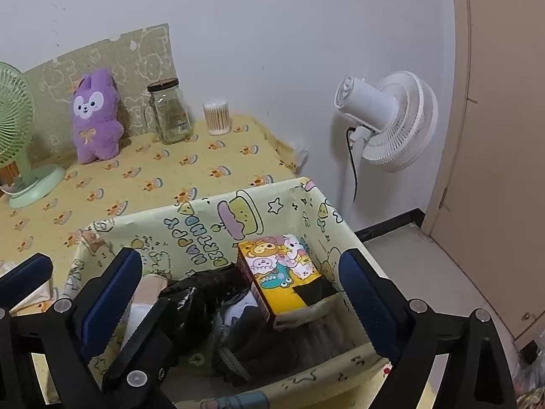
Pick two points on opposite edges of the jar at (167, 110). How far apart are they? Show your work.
True size ≈ 7.3 cm
Edges: (153, 115), (185, 106)
Size in the image = sqrt((185 - 153)^2 + (115 - 106)^2) = 33 px
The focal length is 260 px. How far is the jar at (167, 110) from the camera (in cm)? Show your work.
Depth = focal length * true size / size in the image = 260 * 7.3 / 33 = 57.5 cm
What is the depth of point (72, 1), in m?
0.441
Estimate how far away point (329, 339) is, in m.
0.149
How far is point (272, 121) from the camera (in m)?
0.732
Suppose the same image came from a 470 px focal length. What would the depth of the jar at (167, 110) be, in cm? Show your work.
Depth = focal length * true size / size in the image = 470 * 7.3 / 33 = 104.0 cm
